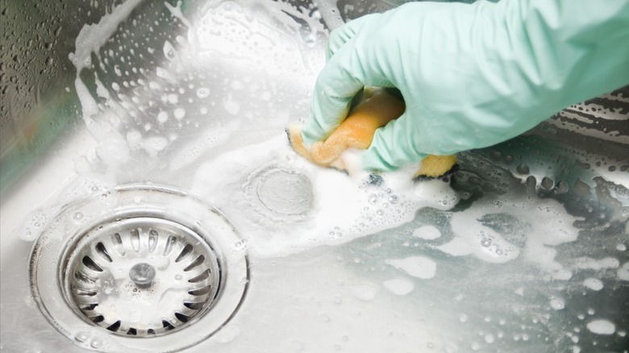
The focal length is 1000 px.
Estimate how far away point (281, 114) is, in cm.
61.4
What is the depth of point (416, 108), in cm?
51.8
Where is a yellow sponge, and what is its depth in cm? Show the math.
Location: (364, 134)
Edge pixels: (286, 131), (456, 159)
Size in the image = √((456 − 286)² + (159 − 131)²) = 172 px
Real size ≈ 9.6 cm
Distance from the camera = focal length × real size ÷ size in the image = 1000 × 9.6 ÷ 172 = 55.8 cm
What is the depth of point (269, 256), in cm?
55.1
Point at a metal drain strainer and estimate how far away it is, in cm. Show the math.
Location: (143, 276)
Edge pixels: (65, 277), (218, 274)
Size in the image = √((218 − 65)² + (277 − 274)²) = 153 px
Real size ≈ 8.3 cm
Distance from the camera = focal length × real size ÷ size in the image = 1000 × 8.3 ÷ 153 = 54.2 cm
